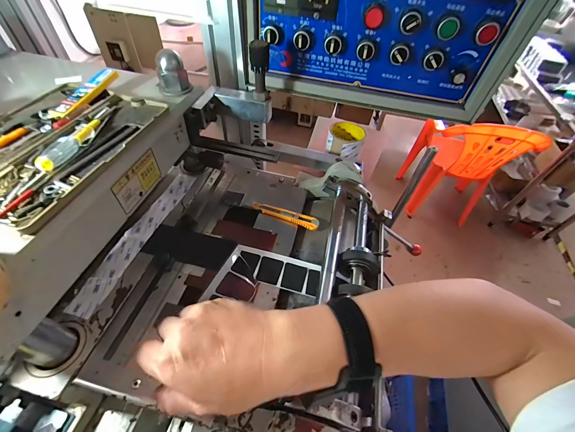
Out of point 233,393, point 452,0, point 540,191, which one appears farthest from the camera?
point 540,191

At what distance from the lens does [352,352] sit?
19.9 cm

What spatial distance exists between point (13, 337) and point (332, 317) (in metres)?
0.29

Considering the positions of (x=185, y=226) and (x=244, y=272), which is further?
(x=185, y=226)

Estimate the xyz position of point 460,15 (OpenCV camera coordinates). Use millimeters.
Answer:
(249, -289, 382)

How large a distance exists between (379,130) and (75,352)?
8.825 feet

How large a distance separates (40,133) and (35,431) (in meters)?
0.38

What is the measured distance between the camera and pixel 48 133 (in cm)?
33.9

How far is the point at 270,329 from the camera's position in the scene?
0.695 feet

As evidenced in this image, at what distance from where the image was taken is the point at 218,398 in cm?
19.4

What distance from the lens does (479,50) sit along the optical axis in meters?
0.40

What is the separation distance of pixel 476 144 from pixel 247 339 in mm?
1630

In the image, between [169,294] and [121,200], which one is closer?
[121,200]

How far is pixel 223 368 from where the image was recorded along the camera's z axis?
19.4 centimetres

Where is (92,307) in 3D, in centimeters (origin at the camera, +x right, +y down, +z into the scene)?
(-27.7, 12.9, 37.5)

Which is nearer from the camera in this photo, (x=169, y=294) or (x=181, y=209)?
(x=169, y=294)

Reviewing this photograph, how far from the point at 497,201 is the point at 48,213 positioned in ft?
7.68

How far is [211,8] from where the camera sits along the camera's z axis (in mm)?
442

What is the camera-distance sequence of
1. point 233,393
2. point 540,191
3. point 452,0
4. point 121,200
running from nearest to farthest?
point 233,393
point 121,200
point 452,0
point 540,191

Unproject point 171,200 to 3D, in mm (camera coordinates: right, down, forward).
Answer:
(-222, -29, 505)

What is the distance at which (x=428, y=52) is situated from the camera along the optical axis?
42.2 cm

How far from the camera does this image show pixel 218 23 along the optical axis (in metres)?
0.46

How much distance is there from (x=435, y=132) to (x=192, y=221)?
1.64m
